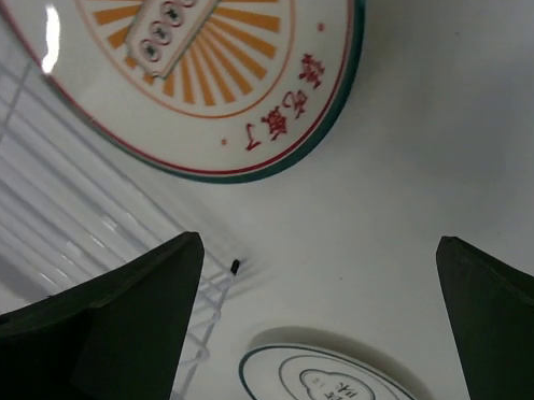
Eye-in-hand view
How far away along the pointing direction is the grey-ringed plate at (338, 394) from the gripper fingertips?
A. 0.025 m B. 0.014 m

A.

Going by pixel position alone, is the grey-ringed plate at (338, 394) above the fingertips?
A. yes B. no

B.

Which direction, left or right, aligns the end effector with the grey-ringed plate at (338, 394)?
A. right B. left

A.

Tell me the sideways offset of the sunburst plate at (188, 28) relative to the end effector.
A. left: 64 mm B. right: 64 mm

A.

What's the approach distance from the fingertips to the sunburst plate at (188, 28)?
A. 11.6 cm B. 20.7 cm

A.

